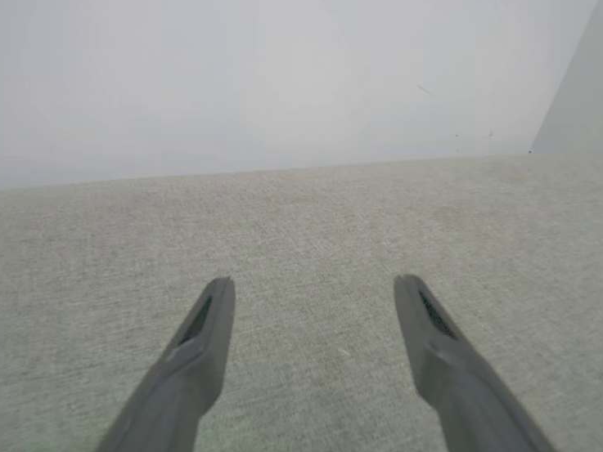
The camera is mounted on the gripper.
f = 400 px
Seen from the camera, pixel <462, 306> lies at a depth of 7.3 inches.
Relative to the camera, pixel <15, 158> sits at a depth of 14.2 inches.
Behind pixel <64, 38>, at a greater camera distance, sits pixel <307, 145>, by 5.8 inches.
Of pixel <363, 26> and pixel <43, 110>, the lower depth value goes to pixel <43, 110>.
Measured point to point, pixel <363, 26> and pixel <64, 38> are 11.4 inches apart.
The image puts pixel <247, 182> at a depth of 11.0 inches.
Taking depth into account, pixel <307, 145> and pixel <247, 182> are 8.4 inches apart.
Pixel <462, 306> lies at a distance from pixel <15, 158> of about 15.4 inches.
